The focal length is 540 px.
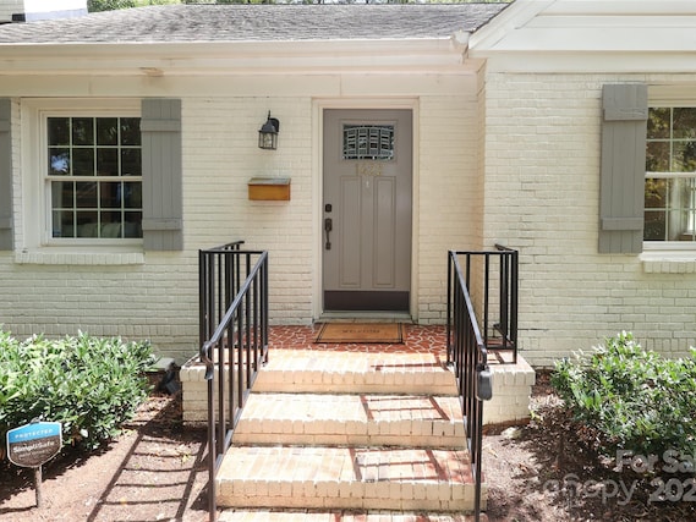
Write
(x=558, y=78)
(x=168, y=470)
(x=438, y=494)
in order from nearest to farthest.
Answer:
(x=438, y=494) → (x=168, y=470) → (x=558, y=78)

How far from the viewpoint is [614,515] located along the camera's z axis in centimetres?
310

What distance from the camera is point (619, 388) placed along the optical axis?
355cm

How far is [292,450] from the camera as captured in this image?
3.52 m

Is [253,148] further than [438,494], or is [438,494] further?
[253,148]

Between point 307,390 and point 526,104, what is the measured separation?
10.3 ft

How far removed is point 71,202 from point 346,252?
116 inches

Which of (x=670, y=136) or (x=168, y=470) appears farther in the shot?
(x=670, y=136)

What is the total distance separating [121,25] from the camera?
6.37m

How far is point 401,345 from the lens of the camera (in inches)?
187

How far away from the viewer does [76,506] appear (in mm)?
3238

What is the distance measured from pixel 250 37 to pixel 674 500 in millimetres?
5252

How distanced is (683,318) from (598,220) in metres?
1.20

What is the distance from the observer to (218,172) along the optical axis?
5.45m

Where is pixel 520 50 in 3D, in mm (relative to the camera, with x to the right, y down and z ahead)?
(1510, -1841, 4737)

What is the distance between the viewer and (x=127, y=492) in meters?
3.37

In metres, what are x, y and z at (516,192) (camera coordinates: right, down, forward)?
(1.53, -0.62, 4.89)

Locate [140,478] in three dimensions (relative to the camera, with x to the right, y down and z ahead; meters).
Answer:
(-1.35, 1.41, 3.53)

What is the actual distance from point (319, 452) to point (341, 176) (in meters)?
3.15

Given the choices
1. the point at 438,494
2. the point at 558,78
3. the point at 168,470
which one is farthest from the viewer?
the point at 558,78

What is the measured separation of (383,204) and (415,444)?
290 centimetres

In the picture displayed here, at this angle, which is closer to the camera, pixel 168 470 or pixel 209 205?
pixel 168 470

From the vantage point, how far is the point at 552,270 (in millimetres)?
4915
